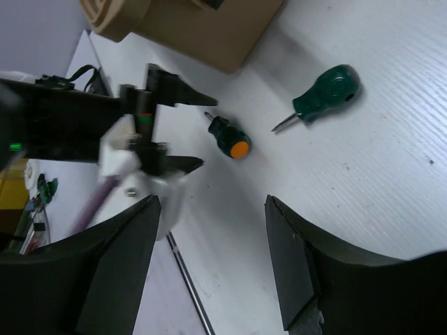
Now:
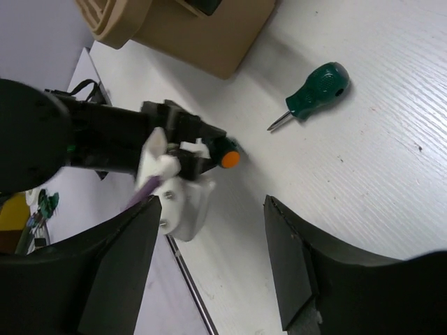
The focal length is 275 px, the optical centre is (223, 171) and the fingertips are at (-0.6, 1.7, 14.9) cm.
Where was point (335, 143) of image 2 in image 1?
[342, 149]
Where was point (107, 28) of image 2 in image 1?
[106, 20]
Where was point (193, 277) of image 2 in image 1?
[190, 274]
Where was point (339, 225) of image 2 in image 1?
[341, 234]
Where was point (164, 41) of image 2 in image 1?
[167, 35]
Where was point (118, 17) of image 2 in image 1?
[117, 8]
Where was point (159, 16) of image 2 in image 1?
[162, 7]
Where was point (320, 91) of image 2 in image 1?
[330, 95]
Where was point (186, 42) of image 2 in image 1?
[189, 36]
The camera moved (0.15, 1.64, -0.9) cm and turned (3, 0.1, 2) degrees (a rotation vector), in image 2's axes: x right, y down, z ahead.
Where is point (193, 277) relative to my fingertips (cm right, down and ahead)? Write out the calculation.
Same point in image 1: (190, 274)
Lens distortion: small
Corrected for the turn = (190, 274) rotated by (-3, -0.1, -2) degrees = (193, 292)
Shift in y = 292 - 277 = 15 px
Pixels from centre = 292 - 171 = 121 px
Depth = (focal length · move down - pixels from centre · move ahead) / shift = (275 · 1.64 - 121 · (-0.9)) / 15 = (451 - (-108.9)) / 15 = 559.9 / 15 = 37.3 cm
Right of the camera ≈ -4.2 cm
Down from the camera ≈ 14.5 cm
Offset = (right, down, depth) - fingertips = (-4.2, 14.5, 37.3) - (-0.6, 1.7, 14.9) = (-3.6, 12.8, 22.4) cm
Between the fingers? no
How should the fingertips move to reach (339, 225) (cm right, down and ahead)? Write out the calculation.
Same point in image 1: (341, 234)
Lens distortion: small
Corrected for the turn = (341, 234) rotated by (-3, -0.1, -2) degrees = (344, 245)
Shift in y = 245 - 225 = 20 px
Pixels from centre = 245 - 171 = 74 px
Depth = (focal length · move down - pixels from centre · move ahead) / shift = (275 · 1.64 - 74 · (-0.9)) / 20 = (451 - (-66.6)) / 20 = 517.6 / 20 = 25.9 cm
Right of the camera = (x - centre x) · depth / focal length = (339 - 223) · 25.9 / 275 = 10.9 cm
Down from the camera = (y - centre y) · depth / focal length = (225 - 171) · 25.9 / 275 = 5.1 cm
Offset = (right, down, depth) - fingertips = (10.9, 5.1, 25.9) - (-0.6, 1.7, 14.9) = (11.5, 3.4, 11.0) cm
Between the fingers? no
